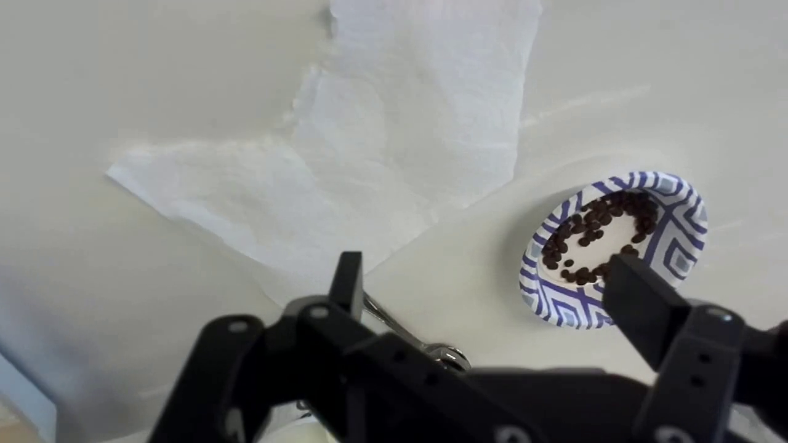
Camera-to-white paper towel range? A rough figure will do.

~30 centimeters

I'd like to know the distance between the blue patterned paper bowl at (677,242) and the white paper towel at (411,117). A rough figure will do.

~24 centimeters

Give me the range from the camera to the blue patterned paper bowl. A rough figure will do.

~36 centimeters

